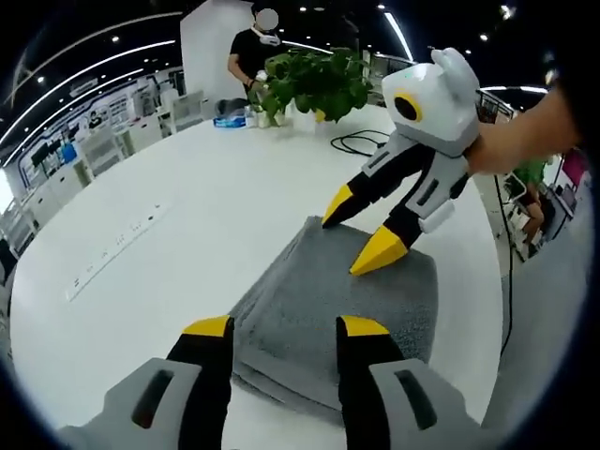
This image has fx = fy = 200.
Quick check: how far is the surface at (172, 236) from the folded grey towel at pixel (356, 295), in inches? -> About 10.4 in
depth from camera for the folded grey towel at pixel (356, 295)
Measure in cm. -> About 13.6 cm
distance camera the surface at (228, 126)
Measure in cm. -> About 69.0 cm
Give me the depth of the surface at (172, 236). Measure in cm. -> About 26.2 cm
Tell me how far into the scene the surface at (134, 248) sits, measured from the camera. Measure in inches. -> About 9.5 in
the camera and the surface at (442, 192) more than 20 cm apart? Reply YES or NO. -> NO
